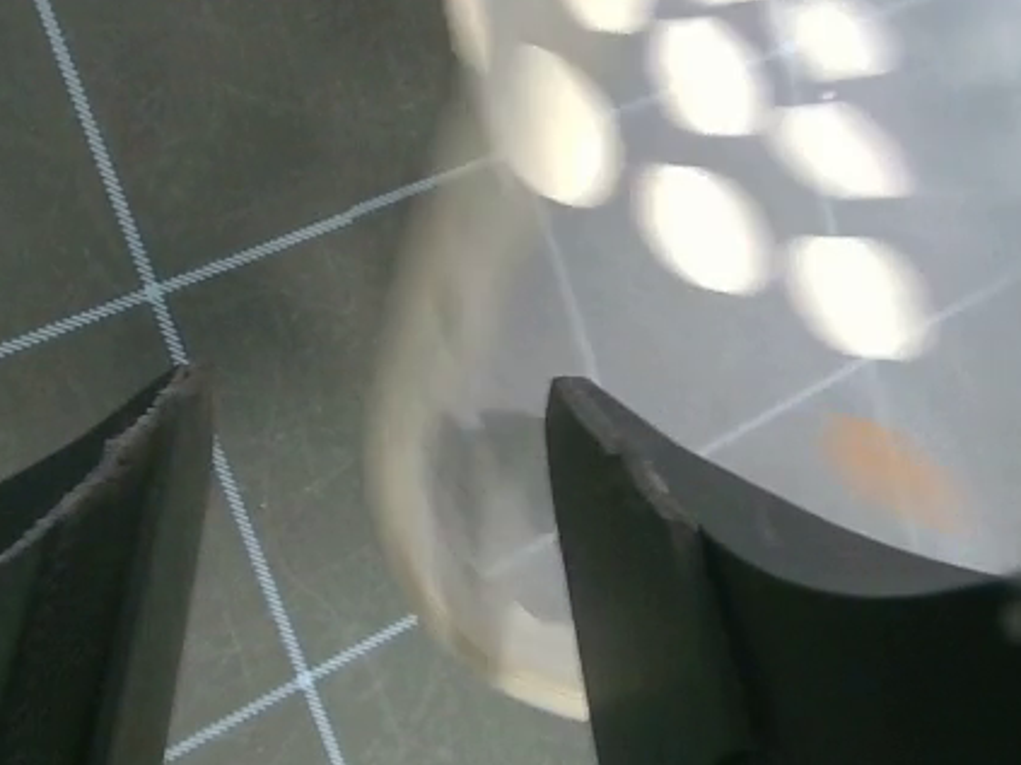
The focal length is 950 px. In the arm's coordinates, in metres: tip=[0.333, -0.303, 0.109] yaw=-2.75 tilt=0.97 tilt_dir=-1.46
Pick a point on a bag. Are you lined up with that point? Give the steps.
Bag: pixel (713, 177)
Spot straight below the gripper: (239, 363)
Error right in the image ≈ 0.148 m
Error up in the image ≈ 0.054 m
Image right, in the arm's axes = (cos(yaw), sin(yaw)) = (cos(-2.75), sin(-2.75)) = (-0.924, -0.382)
Image up, in the arm's axes = (-sin(yaw), cos(yaw)) = (0.382, -0.924)
Move = error right × image right + error up × image up = 0.148 × (-0.924, -0.382) + 0.054 × (0.382, -0.924) = (-0.116, -0.106) m
New position = tip + move = (0.333, -0.303) + (-0.116, -0.106) = (0.217, -0.409) m
Distance to move = √((-0.116)² + (-0.106)²) = 0.157 m
Lined up (within 0.02 m)? 0.157 ≥ 0.02, so no
